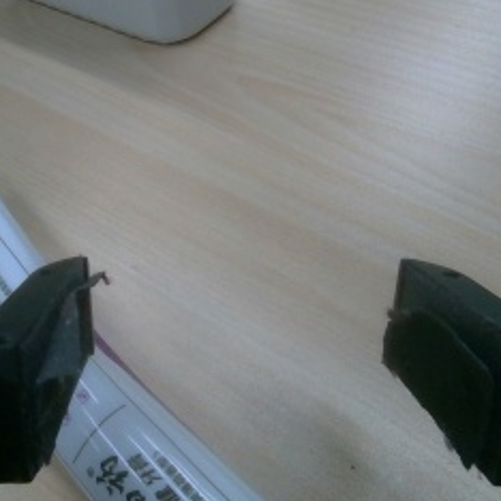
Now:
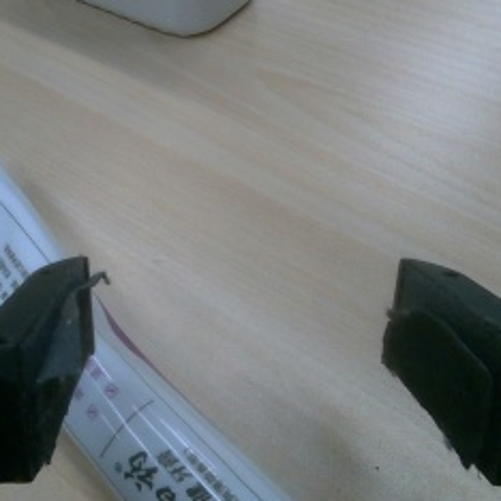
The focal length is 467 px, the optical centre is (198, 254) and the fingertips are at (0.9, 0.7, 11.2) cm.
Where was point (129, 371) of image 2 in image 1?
[103, 376]
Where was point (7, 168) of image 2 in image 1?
out of view
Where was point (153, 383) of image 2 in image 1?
[127, 388]
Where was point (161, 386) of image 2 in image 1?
[135, 390]
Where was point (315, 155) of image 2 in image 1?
[293, 158]
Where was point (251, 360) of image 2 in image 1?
[229, 363]
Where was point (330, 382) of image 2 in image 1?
[307, 382]
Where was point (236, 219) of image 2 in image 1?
[215, 224]
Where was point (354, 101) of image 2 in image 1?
[331, 104]
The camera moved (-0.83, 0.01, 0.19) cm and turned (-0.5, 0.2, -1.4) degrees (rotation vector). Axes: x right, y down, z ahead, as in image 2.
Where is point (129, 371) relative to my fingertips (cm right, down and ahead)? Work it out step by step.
Same point in image 1: (103, 376)
Lens distortion: small
With the camera's turn undone = (103, 376) rotated by (0.5, -0.2, 1.4) degrees = (99, 369)
Parallax in x = 99 - 129 = -30 px
Pixels from centre = 99 - 198 = -99 px
Depth = (focal length × move right - pixels from centre × move ahead) / parallax = (467 × (-0.83) - (-99) × 0.19) / (-30) = (-387.61 - (-18.81)) / (-30) = -368.8 / (-30) = 12.3 cm
Right of the camera = (x - centre x) × depth / focal length = (129 - 198) × 12.3 / 467 = -1.8 cm
Down from the camera = (y - centre y) × depth / focal length = (371 - 254) × 12.3 / 467 = 3.1 cm
Offset = (right, down, depth) - fingertips = (-1.8, 3.1, 12.3) - (0.9, 0.7, 11.2) = (-2.7, 2.4, 1.1) cm
Between the fingers? no
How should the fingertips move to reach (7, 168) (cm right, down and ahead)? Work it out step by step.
Same point in image 1: out of view, so can't triangulate
Depth by eye ≈ 20.4 cm
Right of the camera = (x - centre x) × depth / focal length = (7 - 198) × 20.4 / 467 = -8.3 cm
Down from the camera = (y - centre y) × depth / focal length = (168 - 254) × 20.4 / 467 = -3.8 cm
Offset = (right, down, depth) - fingertips = (-8.3, -3.8, 20.4) - (0.9, 0.7, 11.2) = (-9.2, -4.5, 9.2) cm
Between the fingers? no
